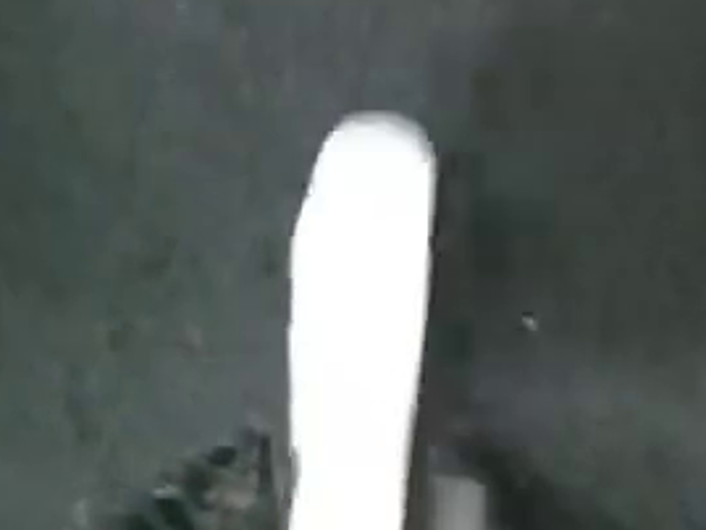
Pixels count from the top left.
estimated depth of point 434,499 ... 5 in
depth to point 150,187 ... 5 in
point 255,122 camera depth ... 5 in
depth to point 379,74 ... 5 in
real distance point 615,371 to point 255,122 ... 2 in
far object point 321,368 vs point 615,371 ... point 615,371
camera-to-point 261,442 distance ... 5 in
